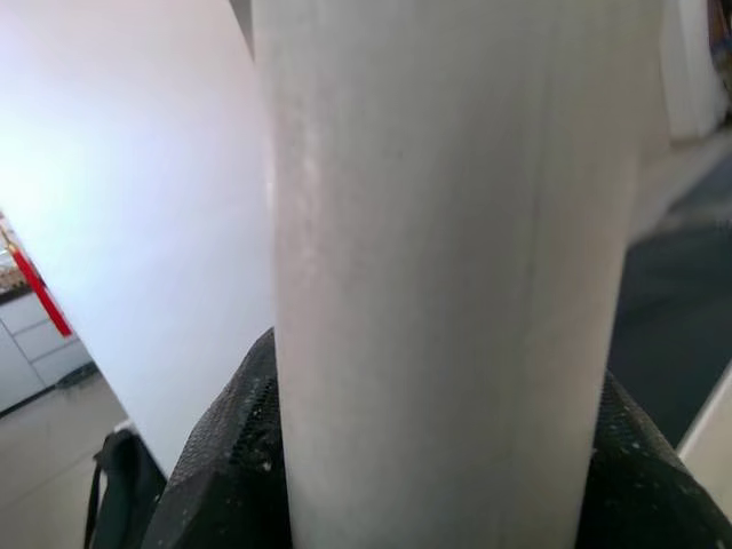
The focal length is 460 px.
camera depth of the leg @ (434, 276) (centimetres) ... 5
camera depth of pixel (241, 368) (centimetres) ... 7
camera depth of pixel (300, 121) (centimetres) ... 5
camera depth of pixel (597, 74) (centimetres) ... 5
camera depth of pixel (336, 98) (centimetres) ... 5
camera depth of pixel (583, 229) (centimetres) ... 5
